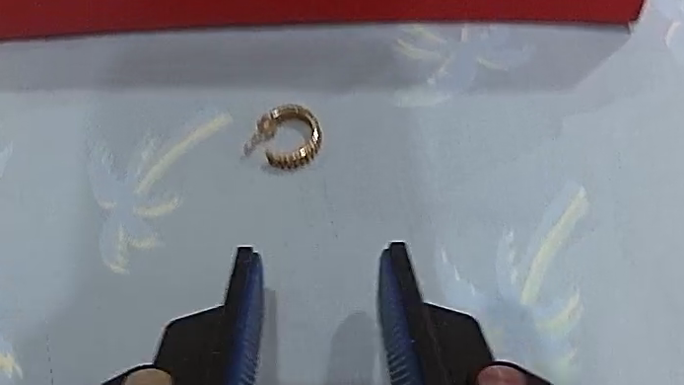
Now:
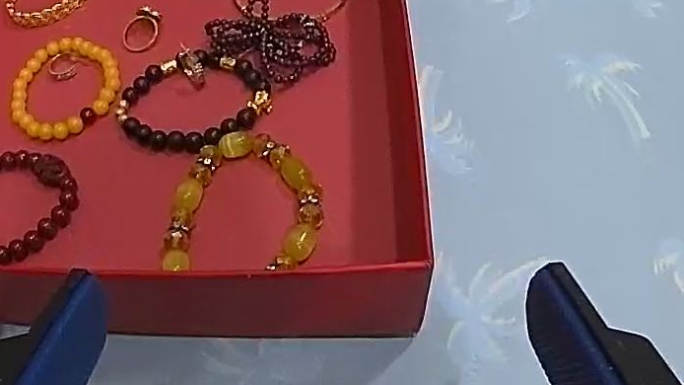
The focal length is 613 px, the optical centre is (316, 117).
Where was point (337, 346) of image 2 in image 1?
[549, 36]
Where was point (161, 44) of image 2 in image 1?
out of view
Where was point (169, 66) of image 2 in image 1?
out of view
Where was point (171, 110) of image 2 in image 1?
out of view
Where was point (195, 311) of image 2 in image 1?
out of view
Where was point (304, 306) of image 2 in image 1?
out of view
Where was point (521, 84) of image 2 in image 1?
out of view
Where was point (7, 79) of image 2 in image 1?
out of view
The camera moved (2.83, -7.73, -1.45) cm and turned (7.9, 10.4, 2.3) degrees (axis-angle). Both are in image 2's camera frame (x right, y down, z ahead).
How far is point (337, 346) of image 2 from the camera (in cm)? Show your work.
Match in image 1: (549, 36)
Lens distortion: too large to triangulate
Depth by eye: about 19.3 cm
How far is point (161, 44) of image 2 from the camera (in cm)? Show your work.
Match in image 1: out of view, so can't triangulate
Depth by eye: about 29.7 cm
